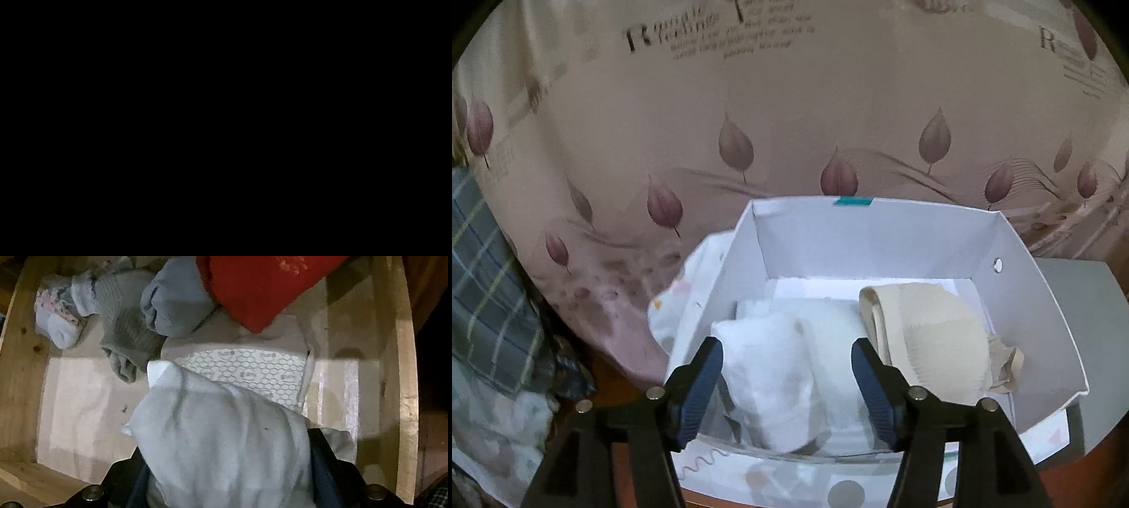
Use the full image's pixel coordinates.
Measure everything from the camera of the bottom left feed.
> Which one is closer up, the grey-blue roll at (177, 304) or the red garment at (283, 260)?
The red garment
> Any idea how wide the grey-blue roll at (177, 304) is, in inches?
Roughly 1.9 in
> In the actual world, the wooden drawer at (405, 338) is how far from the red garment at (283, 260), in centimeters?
Roughly 8.2 cm
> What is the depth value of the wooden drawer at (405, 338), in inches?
Roughly 5.2 in
